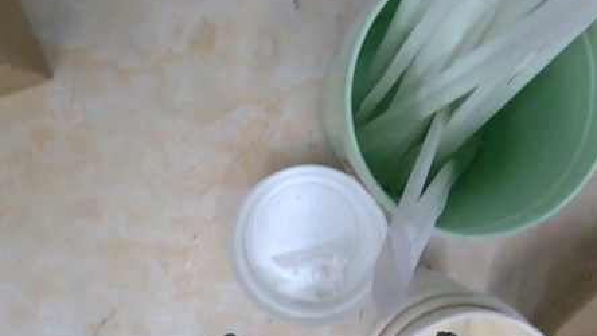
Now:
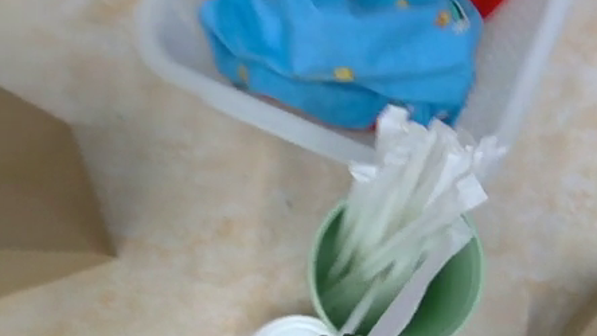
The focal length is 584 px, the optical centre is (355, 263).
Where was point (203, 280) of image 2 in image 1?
[177, 112]
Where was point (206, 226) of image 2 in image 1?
[177, 33]
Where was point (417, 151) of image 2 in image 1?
out of view
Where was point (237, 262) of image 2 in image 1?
[224, 88]
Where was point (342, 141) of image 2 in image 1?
out of view
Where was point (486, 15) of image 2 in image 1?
out of view
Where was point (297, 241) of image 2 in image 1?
[308, 59]
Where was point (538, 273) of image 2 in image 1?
out of view
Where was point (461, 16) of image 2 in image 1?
out of view
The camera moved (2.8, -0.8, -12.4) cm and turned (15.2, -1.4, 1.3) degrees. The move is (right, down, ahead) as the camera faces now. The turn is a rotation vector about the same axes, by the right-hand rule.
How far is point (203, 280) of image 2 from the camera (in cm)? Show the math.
Match in image 1: (177, 112)
Lens distortion: small
Without the rotation = (177, 112) rotated by (-15.2, 1.4, -1.3) degrees = (196, 274)
Parallax in x = 196 - 203 = -7 px, too small to triangulate
Depth by eye ≈ 48.4 cm
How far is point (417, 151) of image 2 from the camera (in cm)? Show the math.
Match in image 1: out of view, so can't triangulate
Depth by eye ≈ 28.3 cm
